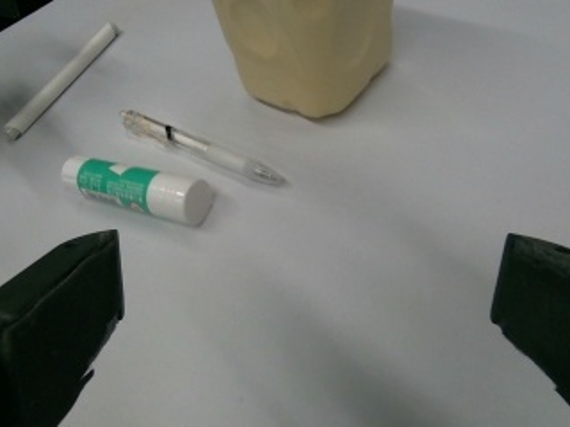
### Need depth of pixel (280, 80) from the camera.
Maybe 23 centimetres.

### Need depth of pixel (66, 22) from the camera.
Maybe 41 centimetres.

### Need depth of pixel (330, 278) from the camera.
Maybe 18 centimetres.

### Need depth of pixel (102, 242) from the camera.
Maybe 8 centimetres.

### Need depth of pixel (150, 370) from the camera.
Maybe 18 centimetres.

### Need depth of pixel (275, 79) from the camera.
Maybe 23 centimetres.

